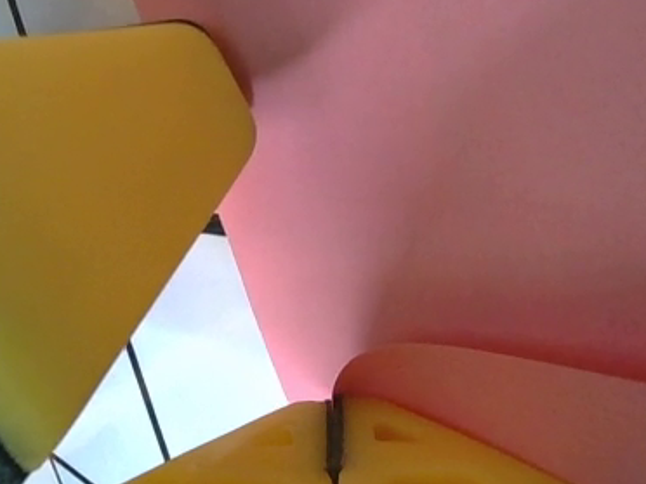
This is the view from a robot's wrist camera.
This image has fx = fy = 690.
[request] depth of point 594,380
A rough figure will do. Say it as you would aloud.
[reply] Seven centimetres.
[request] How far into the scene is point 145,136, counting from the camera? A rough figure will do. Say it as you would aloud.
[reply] Seven centimetres.
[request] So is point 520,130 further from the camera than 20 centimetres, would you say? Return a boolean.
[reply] False
